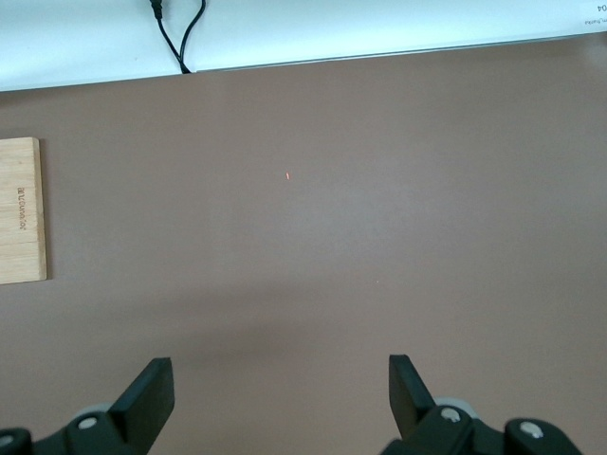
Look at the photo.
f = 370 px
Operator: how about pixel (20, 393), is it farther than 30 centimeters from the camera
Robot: yep
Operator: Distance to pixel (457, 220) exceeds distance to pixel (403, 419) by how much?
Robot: 48.9 centimeters
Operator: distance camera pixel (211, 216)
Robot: 61.4 centimeters
